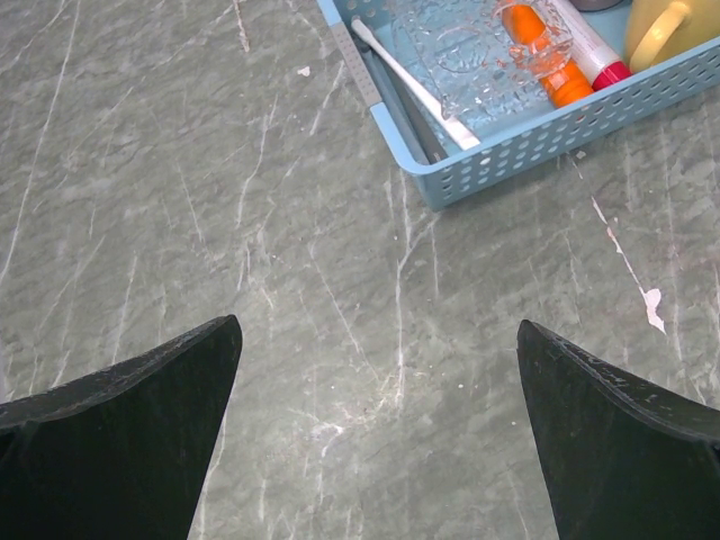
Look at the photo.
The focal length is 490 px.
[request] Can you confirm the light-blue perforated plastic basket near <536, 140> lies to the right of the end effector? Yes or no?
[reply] Yes.
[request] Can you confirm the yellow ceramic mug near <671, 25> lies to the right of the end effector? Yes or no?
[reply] Yes.
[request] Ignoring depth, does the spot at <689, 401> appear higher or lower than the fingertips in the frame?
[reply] Lower.
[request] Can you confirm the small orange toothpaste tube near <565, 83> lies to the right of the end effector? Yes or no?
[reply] Yes.
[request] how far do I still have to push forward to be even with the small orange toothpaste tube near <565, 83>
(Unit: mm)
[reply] 279 mm.
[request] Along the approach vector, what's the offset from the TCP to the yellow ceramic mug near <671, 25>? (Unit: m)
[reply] 0.238 m.
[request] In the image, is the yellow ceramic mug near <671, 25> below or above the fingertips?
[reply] Above.
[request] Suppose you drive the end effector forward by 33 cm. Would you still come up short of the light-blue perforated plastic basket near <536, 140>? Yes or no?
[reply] No.
